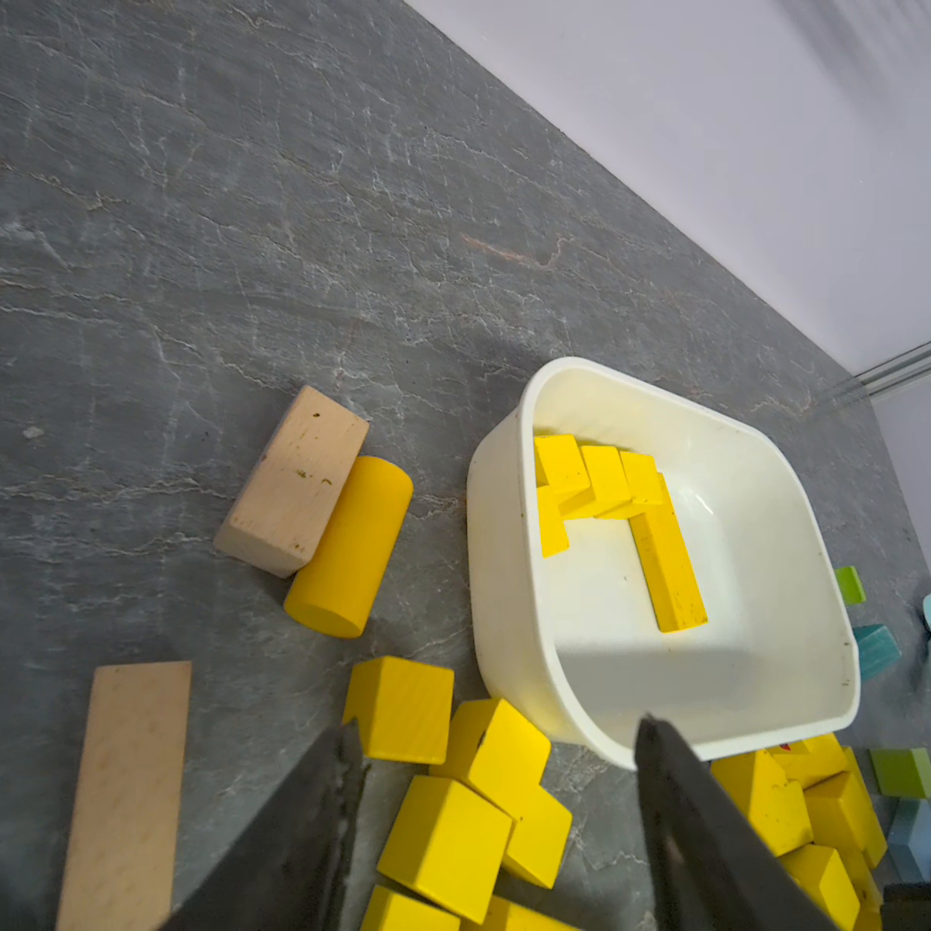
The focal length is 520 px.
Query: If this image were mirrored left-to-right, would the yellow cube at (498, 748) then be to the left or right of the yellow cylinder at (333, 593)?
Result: Left
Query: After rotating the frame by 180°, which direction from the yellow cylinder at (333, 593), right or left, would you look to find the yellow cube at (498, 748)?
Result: Left
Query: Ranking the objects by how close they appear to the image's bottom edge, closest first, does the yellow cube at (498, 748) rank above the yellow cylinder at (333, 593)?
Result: Yes
